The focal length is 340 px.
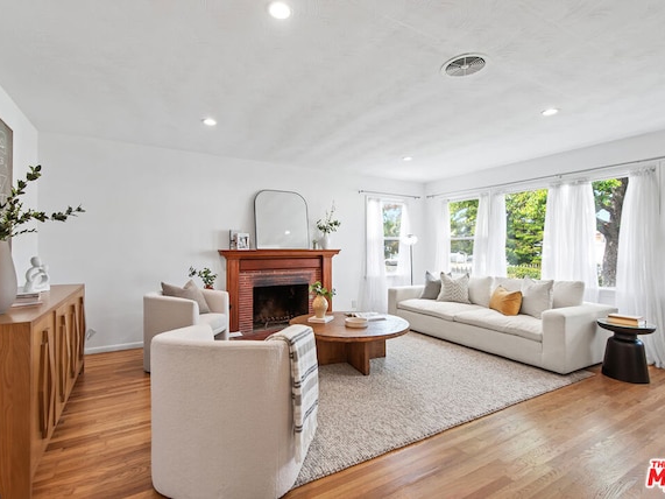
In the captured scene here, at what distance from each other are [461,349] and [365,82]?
308 centimetres

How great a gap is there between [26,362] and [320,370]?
7.50 ft

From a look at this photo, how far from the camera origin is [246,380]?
150 centimetres

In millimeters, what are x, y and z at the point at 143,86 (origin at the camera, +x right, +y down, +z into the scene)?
(-1438, -1237, 2568)

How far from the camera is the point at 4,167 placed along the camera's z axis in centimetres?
256

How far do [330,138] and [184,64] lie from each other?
1823 millimetres

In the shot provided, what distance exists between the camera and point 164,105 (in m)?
2.92

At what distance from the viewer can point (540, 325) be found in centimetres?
341

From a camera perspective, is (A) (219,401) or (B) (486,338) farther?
(B) (486,338)

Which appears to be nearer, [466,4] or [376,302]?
[466,4]

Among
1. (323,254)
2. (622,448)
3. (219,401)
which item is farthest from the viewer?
(323,254)

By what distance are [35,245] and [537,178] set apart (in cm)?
608

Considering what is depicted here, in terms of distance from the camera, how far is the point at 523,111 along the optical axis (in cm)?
309

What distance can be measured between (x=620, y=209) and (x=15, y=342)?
5557 millimetres

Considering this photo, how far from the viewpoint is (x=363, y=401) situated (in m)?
2.61

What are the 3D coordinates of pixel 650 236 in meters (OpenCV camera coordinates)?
(3.32, -0.14, 3.57)

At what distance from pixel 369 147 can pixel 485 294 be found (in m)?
2.46

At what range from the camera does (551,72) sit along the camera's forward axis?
239 cm

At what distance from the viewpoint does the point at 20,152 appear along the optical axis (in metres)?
3.03

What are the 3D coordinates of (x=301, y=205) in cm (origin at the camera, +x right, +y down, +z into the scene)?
(-47, -66, 510)

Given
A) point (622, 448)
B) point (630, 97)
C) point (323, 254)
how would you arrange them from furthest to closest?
1. point (323, 254)
2. point (630, 97)
3. point (622, 448)

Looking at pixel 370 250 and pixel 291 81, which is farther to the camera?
pixel 370 250

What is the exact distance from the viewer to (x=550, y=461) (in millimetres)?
1915
